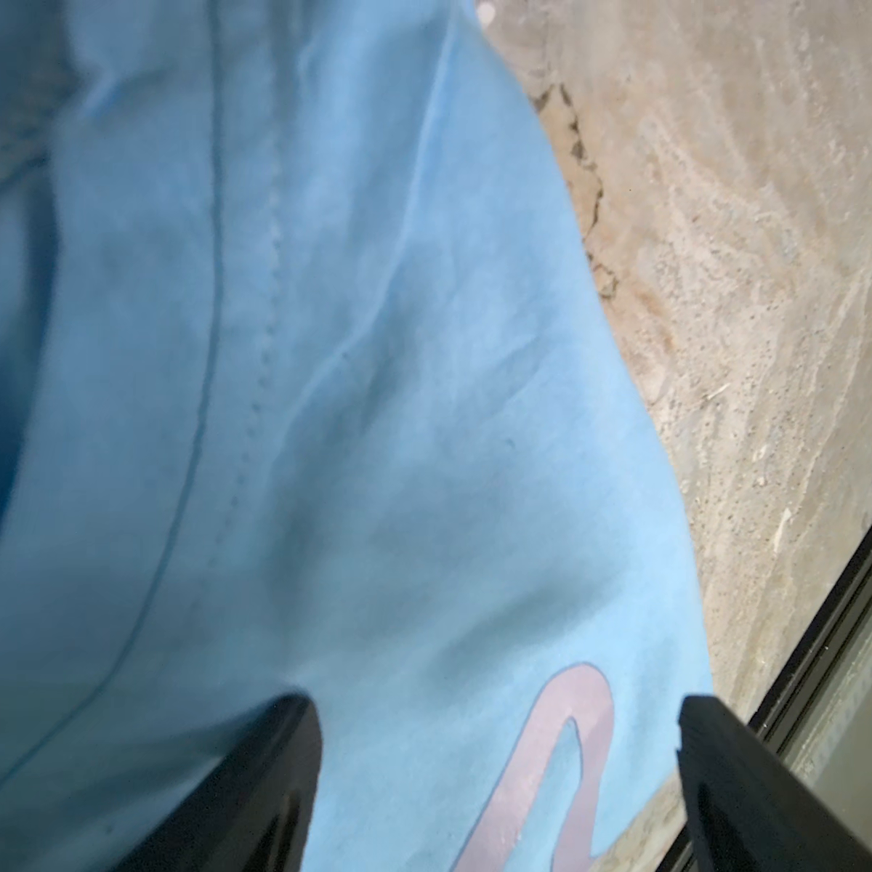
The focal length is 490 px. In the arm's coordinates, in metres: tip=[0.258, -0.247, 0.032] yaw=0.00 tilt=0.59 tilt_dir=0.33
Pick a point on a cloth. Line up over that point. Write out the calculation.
Cloth: at (231, 434)
Going straight down, the gripper lands at: (465, 670)
Gap right in the image ≈ -0.037 m
Gap up in the image ≈ 0.055 m
Image right, in the arm's axes = (cos(yaw), sin(yaw)) = (cos(0.00), sin(0.00)) = (1.000, 0.000)
Image up, in the arm's axes = (-sin(yaw), cos(yaw)) = (0.000, 1.000)
Move = gap right × image right + gap up × image up = -0.037 × (1.000, 0.000) + 0.055 × (0.000, 1.000) = (-0.037, 0.055) m
Target = tip + move = (0.258, -0.247) + (-0.037, 0.055) = (0.221, -0.192) m
Distance to move = √((-0.037)² + 0.055²) = 0.066 m
Lined up already (within 0.02 m)? 0.066 ≥ 0.02, so no
